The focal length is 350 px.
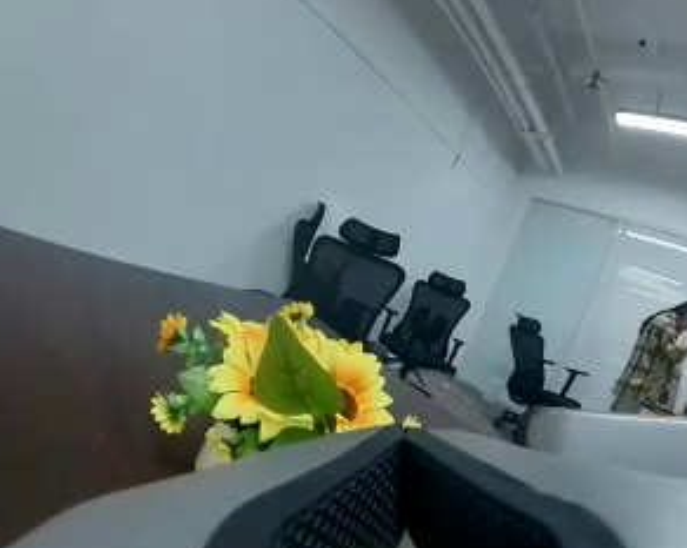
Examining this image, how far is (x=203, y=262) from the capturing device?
197.3 centimetres

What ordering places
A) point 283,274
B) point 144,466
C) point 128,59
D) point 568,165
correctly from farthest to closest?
point 568,165
point 283,274
point 128,59
point 144,466

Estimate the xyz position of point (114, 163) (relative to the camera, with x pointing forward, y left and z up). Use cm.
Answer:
(152.8, 108.8, 49.2)

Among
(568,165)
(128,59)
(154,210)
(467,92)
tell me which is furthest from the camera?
(568,165)

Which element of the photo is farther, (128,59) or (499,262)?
(499,262)

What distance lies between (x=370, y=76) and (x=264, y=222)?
1.202 metres

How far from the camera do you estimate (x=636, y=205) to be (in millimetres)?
2890

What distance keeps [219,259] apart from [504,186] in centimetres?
317.3

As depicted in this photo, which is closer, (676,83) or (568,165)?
(676,83)

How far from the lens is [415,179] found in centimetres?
276.2

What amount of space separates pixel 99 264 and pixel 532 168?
14.176ft

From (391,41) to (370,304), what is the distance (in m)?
1.825

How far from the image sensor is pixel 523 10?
7.914ft

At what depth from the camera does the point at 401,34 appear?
2.187 m

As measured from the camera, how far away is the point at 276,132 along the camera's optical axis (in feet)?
6.404

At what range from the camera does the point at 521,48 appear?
2.718m

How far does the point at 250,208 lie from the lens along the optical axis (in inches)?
79.96

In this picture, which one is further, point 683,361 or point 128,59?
point 683,361

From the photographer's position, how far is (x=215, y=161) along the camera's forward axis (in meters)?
1.814

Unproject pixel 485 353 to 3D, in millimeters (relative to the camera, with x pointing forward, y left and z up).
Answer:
(3712, -1561, -920)

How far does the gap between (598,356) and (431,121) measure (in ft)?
9.172

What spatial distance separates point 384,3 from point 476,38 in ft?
2.255

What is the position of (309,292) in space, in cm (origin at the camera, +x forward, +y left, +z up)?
(189.0, 18.0, -10.0)
